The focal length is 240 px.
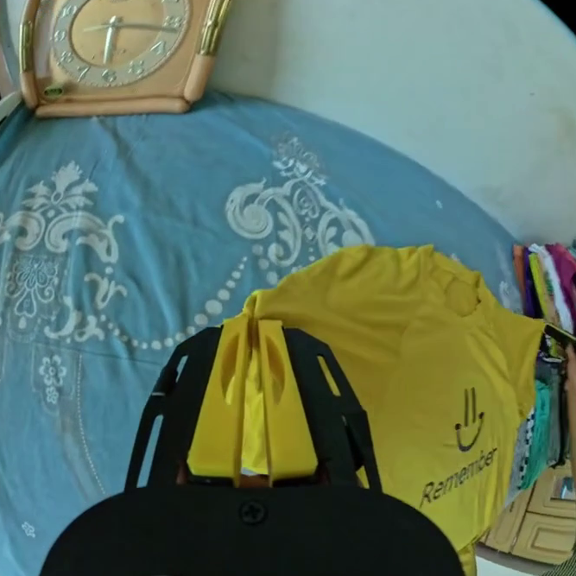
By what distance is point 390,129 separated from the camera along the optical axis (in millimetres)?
666

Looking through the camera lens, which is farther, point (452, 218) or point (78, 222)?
point (452, 218)

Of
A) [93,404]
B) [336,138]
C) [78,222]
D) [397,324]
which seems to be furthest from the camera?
[336,138]

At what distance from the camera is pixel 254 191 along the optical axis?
456mm

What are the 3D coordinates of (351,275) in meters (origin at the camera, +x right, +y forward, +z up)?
(0.118, 0.454, 0.026)

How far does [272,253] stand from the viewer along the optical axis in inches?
16.62

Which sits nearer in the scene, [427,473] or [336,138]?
[427,473]

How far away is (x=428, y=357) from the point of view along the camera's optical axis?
1.550ft

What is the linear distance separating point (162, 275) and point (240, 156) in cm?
30.7

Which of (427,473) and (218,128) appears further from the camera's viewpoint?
(218,128)

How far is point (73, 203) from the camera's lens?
0.321 m

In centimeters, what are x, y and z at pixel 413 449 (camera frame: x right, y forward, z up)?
(26.7, 38.8, -30.8)

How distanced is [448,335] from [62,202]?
0.870 meters

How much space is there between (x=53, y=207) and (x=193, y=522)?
0.530 meters

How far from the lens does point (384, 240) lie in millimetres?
535

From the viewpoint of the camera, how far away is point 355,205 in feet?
1.771

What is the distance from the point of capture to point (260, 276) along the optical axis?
0.399 meters

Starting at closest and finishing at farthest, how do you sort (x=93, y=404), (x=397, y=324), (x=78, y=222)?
(x=93, y=404)
(x=78, y=222)
(x=397, y=324)

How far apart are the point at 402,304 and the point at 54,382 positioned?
0.637 metres

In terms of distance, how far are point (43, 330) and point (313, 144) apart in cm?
68.7

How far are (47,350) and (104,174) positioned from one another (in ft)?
1.112

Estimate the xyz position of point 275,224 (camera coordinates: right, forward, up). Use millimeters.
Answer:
(-21, 445, 116)

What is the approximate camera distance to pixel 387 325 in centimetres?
44.9
